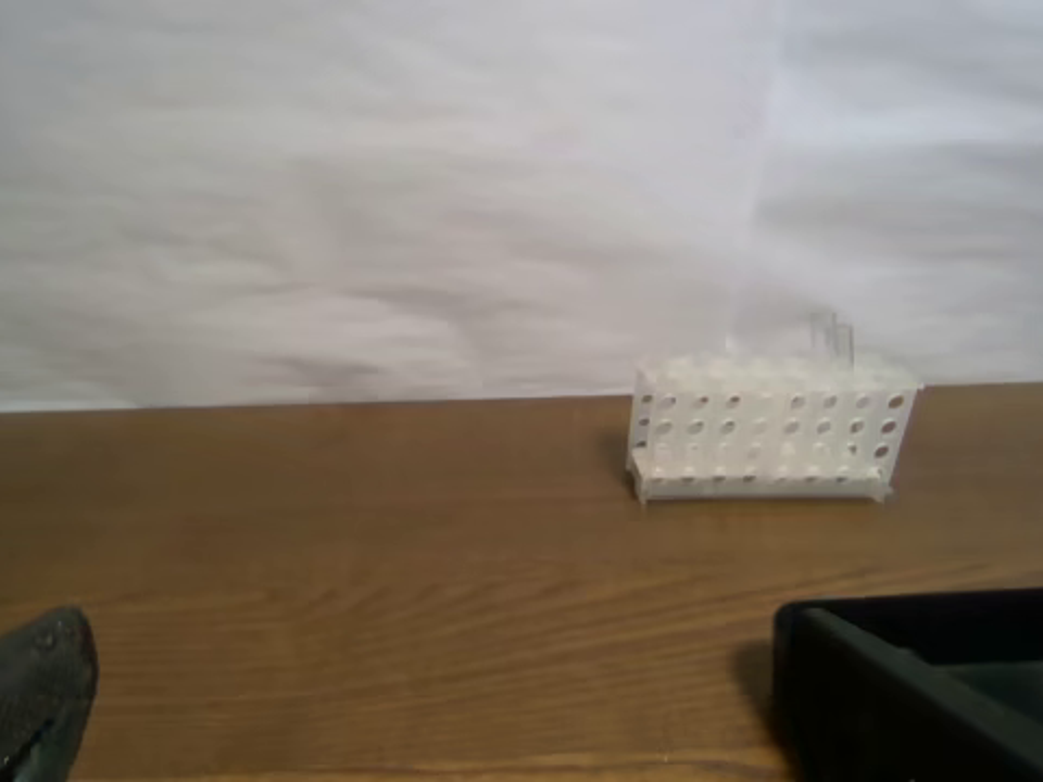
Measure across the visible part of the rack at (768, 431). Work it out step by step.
True size: about 18.5 cm
Edge pixels: (631, 406), (913, 406)
Apparent size = 913 - 631 = 282 px
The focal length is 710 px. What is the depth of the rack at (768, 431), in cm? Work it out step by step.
Depth = focal length * true size / apparent size = 710 * 18.5 / 282 = 46.6 cm
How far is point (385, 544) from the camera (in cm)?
47.0
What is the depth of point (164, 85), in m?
0.55
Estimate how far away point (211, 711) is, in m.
0.35
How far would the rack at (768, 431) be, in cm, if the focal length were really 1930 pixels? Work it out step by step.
Depth = focal length * true size / apparent size = 1930 * 18.5 / 282 = 126.6 cm
